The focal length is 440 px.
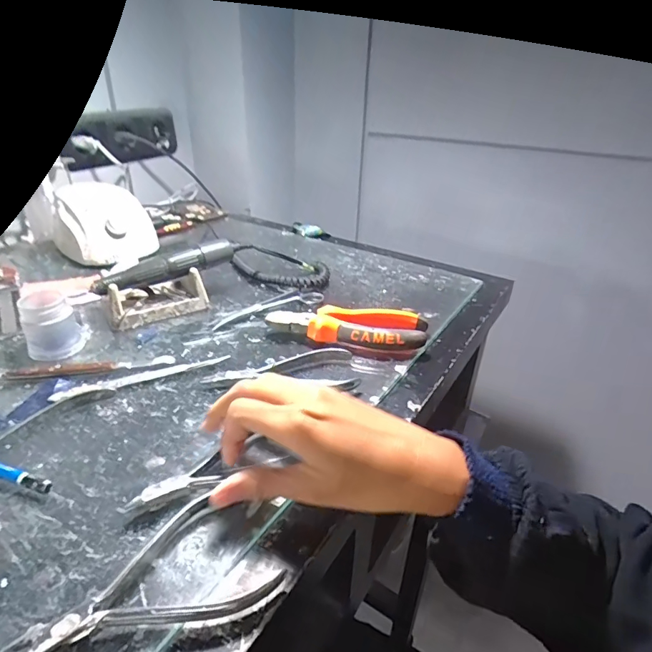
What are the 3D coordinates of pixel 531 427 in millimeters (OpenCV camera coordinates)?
(405, 201, 863)

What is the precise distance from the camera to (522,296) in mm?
784

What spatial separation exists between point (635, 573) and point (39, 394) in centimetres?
44.0

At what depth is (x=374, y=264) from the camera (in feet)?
1.963

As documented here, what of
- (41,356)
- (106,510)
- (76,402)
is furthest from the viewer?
(41,356)

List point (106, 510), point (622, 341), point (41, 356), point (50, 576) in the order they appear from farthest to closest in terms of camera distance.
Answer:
point (622, 341), point (41, 356), point (106, 510), point (50, 576)

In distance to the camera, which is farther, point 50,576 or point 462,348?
point 462,348

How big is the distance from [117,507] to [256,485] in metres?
0.089

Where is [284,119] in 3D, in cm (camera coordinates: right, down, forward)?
(-7.9, -39.8, 84.5)

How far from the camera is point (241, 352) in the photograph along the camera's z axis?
0.409 metres

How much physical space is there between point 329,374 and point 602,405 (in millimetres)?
630

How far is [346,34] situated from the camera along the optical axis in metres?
0.801

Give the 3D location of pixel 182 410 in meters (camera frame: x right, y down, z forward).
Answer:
(-0.110, 0.065, 0.336)

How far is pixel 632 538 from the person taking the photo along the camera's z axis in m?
0.300

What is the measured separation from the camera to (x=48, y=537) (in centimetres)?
24.3

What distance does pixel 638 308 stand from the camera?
70.5 centimetres

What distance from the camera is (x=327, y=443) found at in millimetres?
234

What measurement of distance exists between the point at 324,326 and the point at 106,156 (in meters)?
0.507

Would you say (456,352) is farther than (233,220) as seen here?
No

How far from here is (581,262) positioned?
0.727 metres

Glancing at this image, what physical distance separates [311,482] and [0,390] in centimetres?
27.1

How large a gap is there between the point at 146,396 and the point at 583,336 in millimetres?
730

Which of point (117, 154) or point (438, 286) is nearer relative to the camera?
point (438, 286)
